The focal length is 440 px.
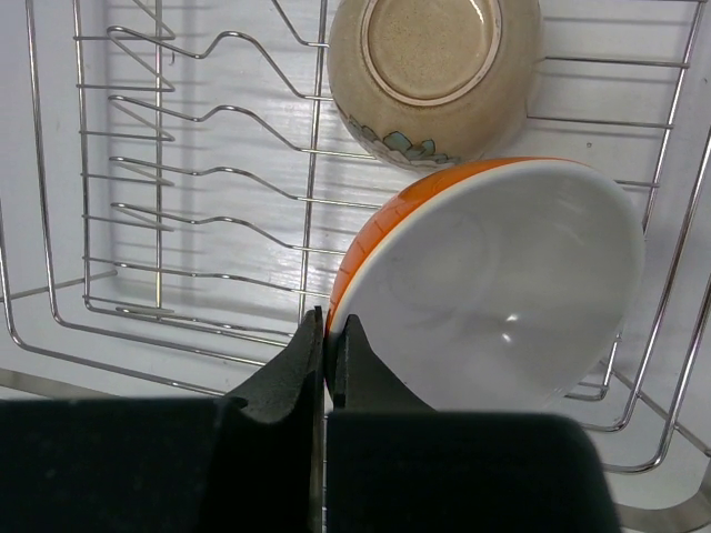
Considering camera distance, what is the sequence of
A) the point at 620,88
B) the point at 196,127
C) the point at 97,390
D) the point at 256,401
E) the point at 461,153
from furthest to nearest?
the point at 97,390 → the point at 196,127 → the point at 620,88 → the point at 461,153 → the point at 256,401

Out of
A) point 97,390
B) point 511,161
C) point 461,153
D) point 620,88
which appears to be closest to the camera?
point 511,161

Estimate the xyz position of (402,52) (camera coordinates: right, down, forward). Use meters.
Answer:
(0.021, -0.092, 0.184)

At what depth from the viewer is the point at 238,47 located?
0.949 ft

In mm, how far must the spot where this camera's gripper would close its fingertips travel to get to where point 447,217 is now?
57

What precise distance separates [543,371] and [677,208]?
154 millimetres

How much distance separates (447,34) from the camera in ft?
0.589

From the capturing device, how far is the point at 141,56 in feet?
1.001

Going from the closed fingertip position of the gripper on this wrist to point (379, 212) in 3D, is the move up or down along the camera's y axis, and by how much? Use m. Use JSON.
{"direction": "up", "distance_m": 0.036}

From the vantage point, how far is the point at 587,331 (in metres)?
0.171

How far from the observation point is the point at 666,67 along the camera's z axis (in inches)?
9.46

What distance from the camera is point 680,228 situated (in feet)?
0.838

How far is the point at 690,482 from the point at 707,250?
15.5 cm

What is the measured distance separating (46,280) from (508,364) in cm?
37.4

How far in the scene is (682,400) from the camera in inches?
10.65

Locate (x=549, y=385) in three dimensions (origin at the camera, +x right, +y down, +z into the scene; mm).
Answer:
(81, 48, 179)

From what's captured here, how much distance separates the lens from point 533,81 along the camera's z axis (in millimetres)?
201

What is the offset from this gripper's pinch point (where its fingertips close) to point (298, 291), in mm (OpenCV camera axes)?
(-34, -2, 165)

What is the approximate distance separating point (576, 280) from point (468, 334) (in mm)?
50

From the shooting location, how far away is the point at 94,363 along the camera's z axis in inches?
14.40

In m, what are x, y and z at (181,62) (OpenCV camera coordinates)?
(-0.120, -0.144, 0.300)

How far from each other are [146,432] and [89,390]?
42.0cm

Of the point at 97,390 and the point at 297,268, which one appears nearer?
the point at 297,268

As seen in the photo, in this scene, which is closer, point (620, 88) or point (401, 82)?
point (401, 82)

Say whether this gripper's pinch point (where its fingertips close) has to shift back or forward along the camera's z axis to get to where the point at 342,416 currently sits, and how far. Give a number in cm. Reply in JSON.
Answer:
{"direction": "back", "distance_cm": 11.5}

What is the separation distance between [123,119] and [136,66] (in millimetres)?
39
